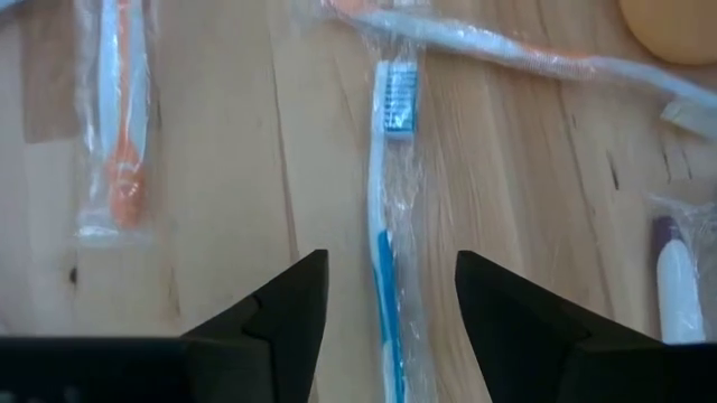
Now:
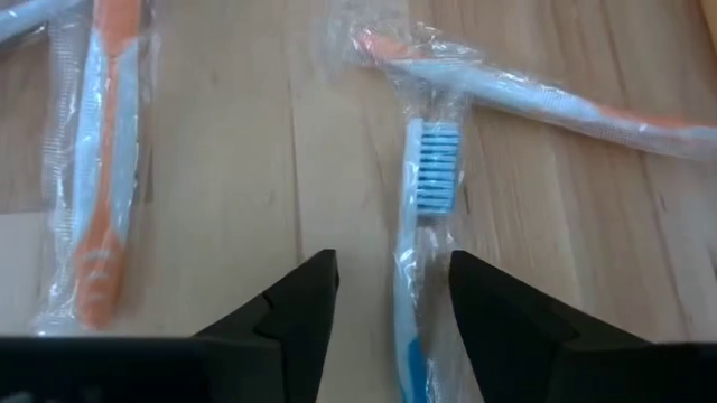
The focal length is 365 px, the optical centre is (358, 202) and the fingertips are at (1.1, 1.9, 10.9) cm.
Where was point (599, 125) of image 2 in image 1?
[522, 61]
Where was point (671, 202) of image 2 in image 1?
[581, 122]
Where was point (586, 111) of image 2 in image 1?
[511, 51]
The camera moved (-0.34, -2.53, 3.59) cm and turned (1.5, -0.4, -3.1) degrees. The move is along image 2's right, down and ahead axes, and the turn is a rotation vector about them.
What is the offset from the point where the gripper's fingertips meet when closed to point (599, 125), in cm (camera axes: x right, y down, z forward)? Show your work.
In image 1: (522, 61)
Lens distortion: small
Without the rotation = (522, 61) rotated by (-1.5, 0.4, 3.1) degrees = (531, 80)
Parallax in x = 531 - 599 = -68 px
Pixels from centre = 531 - 358 = 173 px
Depth = (focal length * move right - pixels from centre * move ahead) / parallax = (365 * (-0.34) - 173 * 3.59) / (-68) = (-124.1 - 621.07) / (-68) = -745.17 / (-68) = 11.0 cm
Right of the camera = (x - centre x) * depth / focal length = (599 - 358) * 11.0 / 365 = 7.3 cm
Down from the camera = (y - centre y) * depth / focal length = (125 - 202) * 11.0 / 365 = -2.3 cm
From the fingertips = (right, down, depth) - fingertips = (7.3, -2.3, 11.0) - (1.1, 1.9, 10.9) = (6.2, -4.2, 0.1) cm
Between the fingers? no
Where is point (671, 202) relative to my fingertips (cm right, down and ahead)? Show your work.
In image 1: (581, 122)
Lens distortion: small
Without the rotation = (581, 122) rotated by (-1.5, 0.4, 3.1) degrees = (587, 144)
Parallax in x = 587 - 671 = -84 px
Pixels from centre = 587 - 358 = 229 px
Depth = (focal length * move right - pixels from centre * move ahead) / parallax = (365 * (-0.34) - 229 * 3.59) / (-84) = (-124.1 - 822.11) / (-84) = -946.21 / (-84) = 11.3 cm
Right of the camera = (x - centre x) * depth / focal length = (671 - 358) * 11.3 / 365 = 9.7 cm
Down from the camera = (y - centre y) * depth / focal length = (202 - 202) * 11.3 / 365 = 0.0 cm
From the fingertips = (right, down, depth) - fingertips = (9.7, 0.0, 11.3) - (1.1, 1.9, 10.9) = (8.6, -1.9, 0.4) cm
Between the fingers? no
